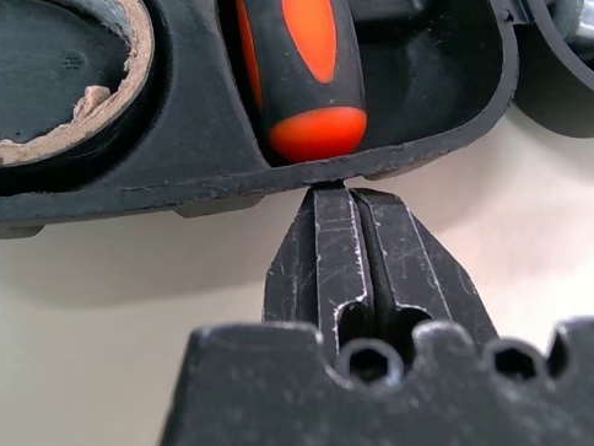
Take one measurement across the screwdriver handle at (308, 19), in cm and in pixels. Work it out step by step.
Physical span ~ 2.4 cm
Opposite edges: (241, 31), (350, 12)
Span in the image = sqrt((350 - 241)**2 + (31 - 12)**2) = 111 px
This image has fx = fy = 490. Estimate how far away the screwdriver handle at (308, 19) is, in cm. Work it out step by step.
Distance = focal length * physical span / span in the image = 490 * 2.4 / 111 = 10.6 cm
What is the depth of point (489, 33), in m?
0.12
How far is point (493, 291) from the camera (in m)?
0.13
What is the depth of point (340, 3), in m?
0.11
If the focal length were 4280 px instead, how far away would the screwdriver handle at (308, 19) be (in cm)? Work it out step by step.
Distance = focal length * physical span / span in the image = 4280 * 2.4 / 111 = 92.5 cm
